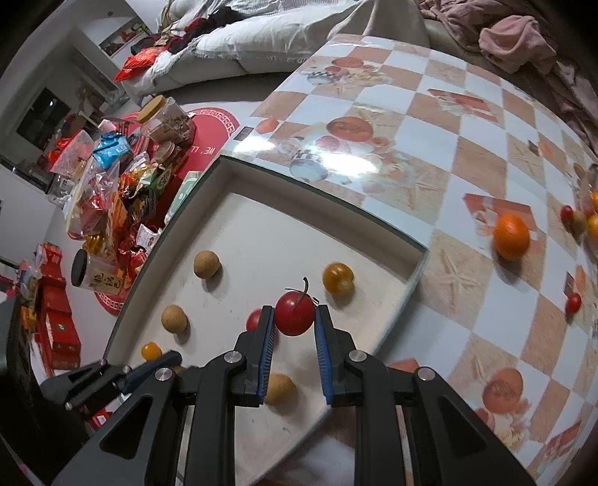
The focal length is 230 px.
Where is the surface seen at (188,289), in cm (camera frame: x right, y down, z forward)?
(-10.4, 3.3, 21.0)

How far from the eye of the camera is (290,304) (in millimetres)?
114

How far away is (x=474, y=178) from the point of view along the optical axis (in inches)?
6.45

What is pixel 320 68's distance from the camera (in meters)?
0.274

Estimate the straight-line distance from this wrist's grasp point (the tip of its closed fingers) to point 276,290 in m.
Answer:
0.059

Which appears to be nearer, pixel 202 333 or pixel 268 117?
pixel 202 333

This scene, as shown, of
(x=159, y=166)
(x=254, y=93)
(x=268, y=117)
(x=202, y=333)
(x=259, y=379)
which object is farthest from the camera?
(x=254, y=93)

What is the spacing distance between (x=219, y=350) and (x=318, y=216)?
0.475 ft

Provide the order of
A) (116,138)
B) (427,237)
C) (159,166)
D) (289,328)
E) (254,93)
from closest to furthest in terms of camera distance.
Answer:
1. (289,328)
2. (427,237)
3. (159,166)
4. (116,138)
5. (254,93)

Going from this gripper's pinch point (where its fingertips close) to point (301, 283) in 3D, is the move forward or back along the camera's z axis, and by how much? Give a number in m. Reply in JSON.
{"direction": "forward", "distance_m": 0.053}

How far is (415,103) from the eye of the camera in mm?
207

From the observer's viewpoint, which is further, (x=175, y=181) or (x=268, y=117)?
(x=175, y=181)

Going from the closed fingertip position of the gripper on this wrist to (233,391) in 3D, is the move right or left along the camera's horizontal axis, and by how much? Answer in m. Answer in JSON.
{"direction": "left", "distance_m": 0.021}

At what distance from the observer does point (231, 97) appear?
1223mm

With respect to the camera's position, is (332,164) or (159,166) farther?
(159,166)

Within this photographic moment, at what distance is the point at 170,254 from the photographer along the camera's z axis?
0.727 ft

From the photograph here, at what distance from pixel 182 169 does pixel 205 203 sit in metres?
0.466

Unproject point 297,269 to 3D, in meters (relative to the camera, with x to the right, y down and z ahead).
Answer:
(0.003, 0.012, 0.186)

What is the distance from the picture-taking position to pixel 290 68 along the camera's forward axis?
0.893 meters

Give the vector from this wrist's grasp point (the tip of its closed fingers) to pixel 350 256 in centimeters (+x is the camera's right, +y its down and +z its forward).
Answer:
(4.4, -3.6, 4.9)

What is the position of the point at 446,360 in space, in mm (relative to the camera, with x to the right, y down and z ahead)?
(117, 81, 133)

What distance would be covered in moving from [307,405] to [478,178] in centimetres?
25.7

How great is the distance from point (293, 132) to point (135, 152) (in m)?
0.688

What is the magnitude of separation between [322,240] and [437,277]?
100 millimetres

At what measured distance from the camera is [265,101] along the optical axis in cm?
27.8

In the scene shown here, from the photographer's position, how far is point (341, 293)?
160 millimetres

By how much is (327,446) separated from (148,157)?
2.623 ft
